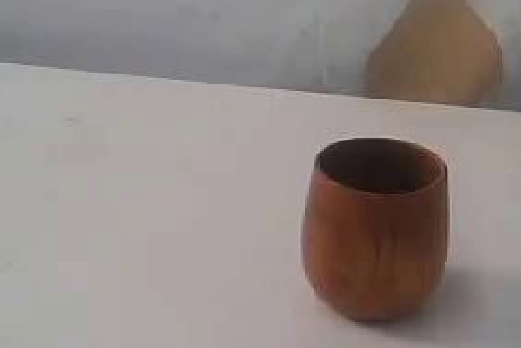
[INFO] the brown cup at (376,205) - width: 7 cm
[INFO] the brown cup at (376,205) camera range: 42 cm
